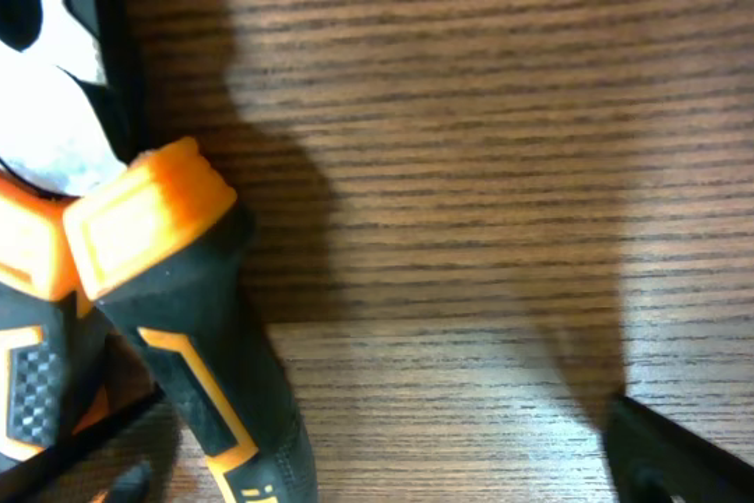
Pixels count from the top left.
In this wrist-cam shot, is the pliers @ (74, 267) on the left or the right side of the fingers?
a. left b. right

a. left

